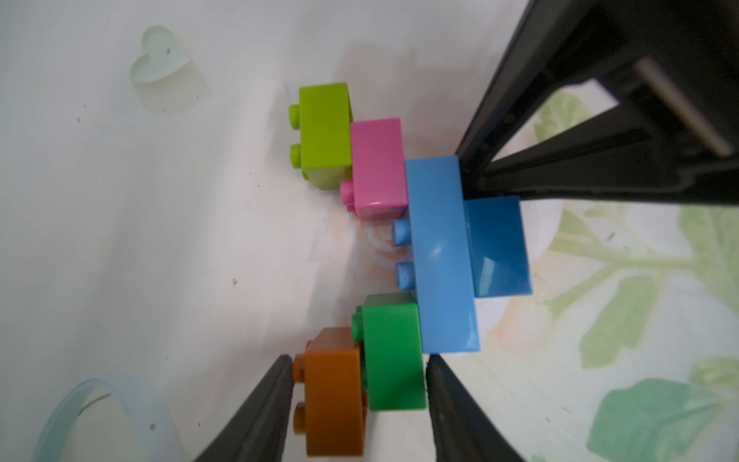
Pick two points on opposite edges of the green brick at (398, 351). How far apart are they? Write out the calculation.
Physical size ≈ 2.0 cm
Opposite edges: (364, 354), (421, 349)
Apparent size = √((421 − 364)² + (354 − 349)²) = 57 px
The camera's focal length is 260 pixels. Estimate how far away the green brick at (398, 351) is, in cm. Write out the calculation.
Distance = focal length × physical size / apparent size = 260 × 2.0 / 57 = 9.1 cm
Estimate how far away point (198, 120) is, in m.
0.14
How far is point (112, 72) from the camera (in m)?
0.15
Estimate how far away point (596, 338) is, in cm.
11.7
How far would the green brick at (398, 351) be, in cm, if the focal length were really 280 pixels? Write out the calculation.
Distance = focal length × physical size / apparent size = 280 × 2.0 / 57 = 9.8 cm
